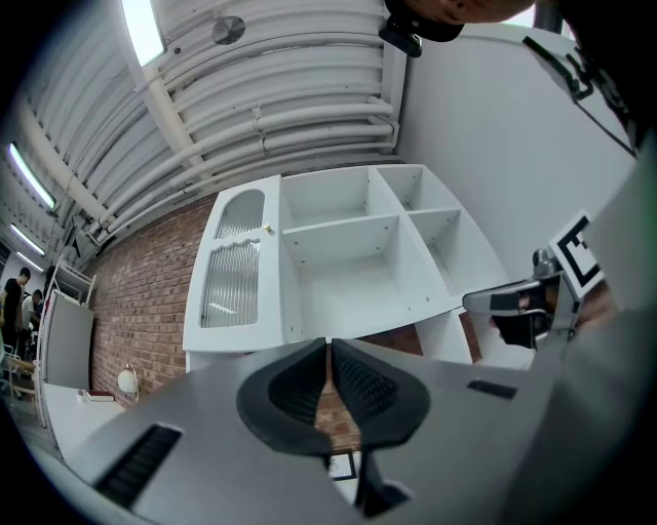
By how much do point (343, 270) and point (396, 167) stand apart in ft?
1.775

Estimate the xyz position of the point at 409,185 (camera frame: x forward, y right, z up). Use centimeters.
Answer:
(71.7, 43.0, 40.2)

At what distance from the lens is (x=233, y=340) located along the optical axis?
302mm

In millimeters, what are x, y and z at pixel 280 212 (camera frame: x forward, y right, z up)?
(513, -163, 168)

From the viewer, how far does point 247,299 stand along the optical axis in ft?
1.163

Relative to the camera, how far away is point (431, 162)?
906mm

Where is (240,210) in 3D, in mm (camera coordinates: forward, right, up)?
(523, -326, 189)

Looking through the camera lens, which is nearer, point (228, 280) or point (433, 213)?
point (228, 280)

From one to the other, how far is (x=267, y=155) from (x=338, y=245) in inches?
42.82

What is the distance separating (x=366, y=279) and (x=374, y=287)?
4.5 cm

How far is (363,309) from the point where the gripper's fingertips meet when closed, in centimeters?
49.8

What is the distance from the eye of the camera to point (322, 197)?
73.1 cm

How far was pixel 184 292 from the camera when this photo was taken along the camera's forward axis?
28.57 inches

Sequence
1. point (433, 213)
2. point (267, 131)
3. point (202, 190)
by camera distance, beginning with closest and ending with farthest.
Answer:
1. point (433, 213)
2. point (267, 131)
3. point (202, 190)

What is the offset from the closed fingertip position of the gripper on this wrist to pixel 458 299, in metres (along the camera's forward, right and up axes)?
(0.216, 0.330, -0.048)

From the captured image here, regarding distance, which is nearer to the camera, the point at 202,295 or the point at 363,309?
the point at 202,295

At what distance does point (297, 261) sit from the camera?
24.26 inches

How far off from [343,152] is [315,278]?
3.927ft

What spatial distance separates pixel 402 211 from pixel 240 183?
55.29 inches

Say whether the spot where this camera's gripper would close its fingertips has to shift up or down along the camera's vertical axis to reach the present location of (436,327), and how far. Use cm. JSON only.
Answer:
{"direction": "down", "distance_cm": 14.4}

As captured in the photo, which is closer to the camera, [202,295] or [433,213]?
[202,295]

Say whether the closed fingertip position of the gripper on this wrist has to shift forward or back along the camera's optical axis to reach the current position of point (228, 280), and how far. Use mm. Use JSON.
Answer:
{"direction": "forward", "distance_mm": 277}

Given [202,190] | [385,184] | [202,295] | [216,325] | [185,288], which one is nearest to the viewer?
[216,325]

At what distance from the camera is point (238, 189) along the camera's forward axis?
592 millimetres

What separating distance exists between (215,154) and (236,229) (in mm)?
1409

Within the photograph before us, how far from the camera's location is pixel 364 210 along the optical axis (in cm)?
81.1

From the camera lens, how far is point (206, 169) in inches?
38.33
